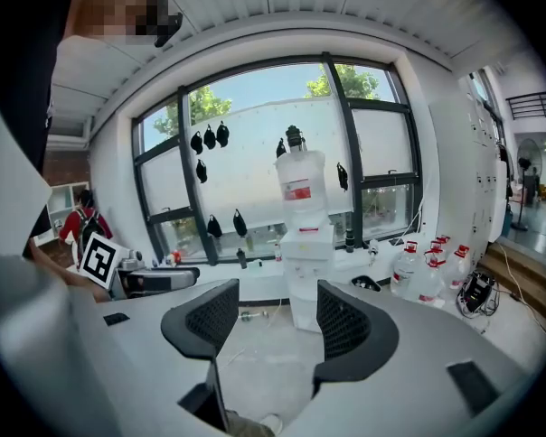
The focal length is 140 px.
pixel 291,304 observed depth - 90.9 centimetres
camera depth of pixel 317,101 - 109.2 centimetres
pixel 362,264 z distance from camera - 110.1 centimetres
